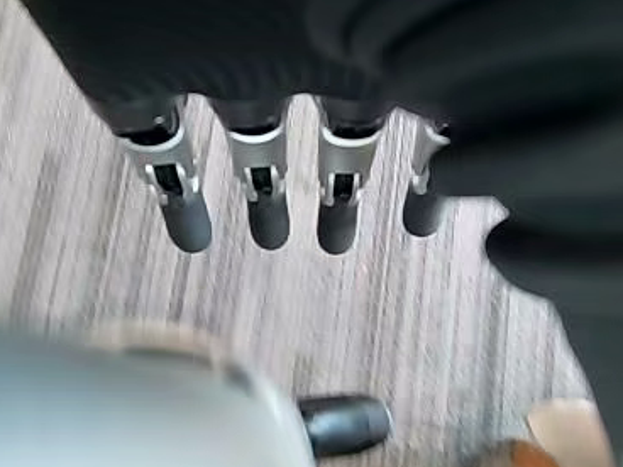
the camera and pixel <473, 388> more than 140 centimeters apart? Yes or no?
No
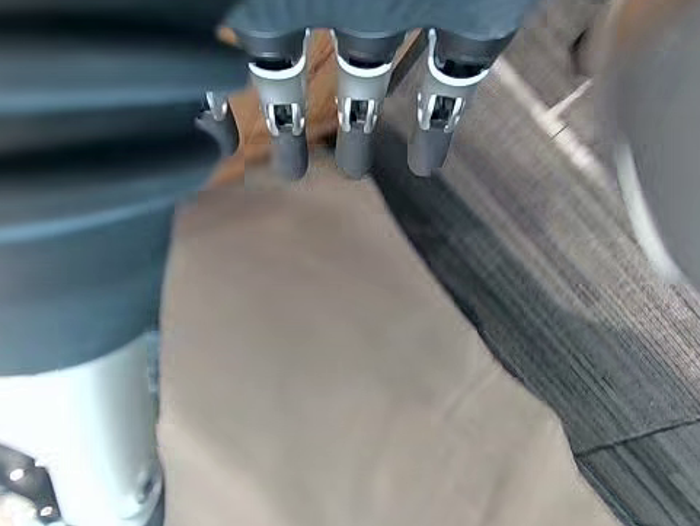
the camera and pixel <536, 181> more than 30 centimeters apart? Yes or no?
Yes
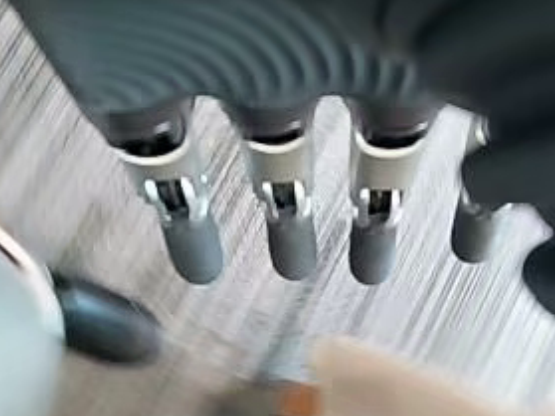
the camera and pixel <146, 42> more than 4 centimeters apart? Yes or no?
Yes
